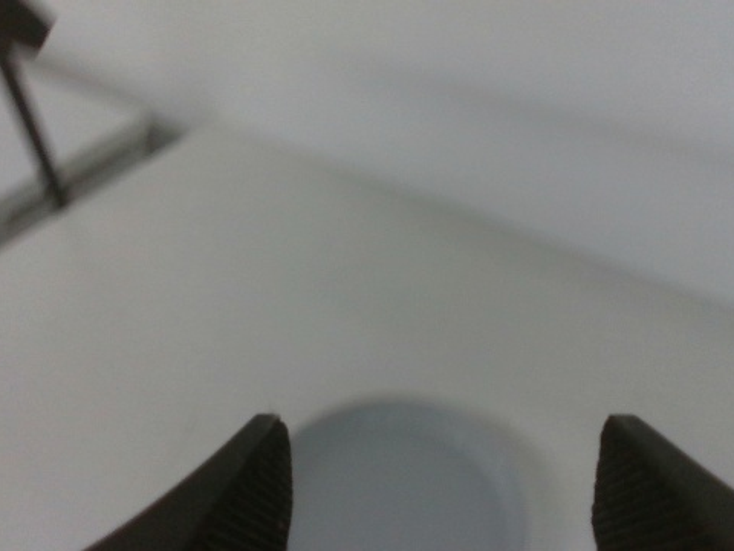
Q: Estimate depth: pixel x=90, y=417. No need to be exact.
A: Maybe 56 cm.
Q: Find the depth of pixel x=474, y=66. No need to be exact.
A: Close to 61 cm.
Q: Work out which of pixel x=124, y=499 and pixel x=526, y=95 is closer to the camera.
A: Closer: pixel x=124, y=499
